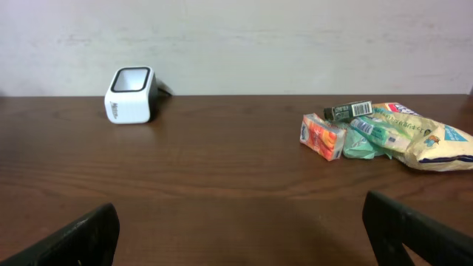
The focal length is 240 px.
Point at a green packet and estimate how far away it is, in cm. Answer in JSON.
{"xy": [360, 148], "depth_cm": 36.8}
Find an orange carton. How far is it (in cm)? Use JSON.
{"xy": [322, 136], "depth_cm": 36.6}
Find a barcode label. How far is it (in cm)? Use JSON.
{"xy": [362, 108], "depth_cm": 38.6}
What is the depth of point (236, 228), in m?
0.280
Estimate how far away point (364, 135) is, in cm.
36.9
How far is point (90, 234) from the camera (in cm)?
7.3
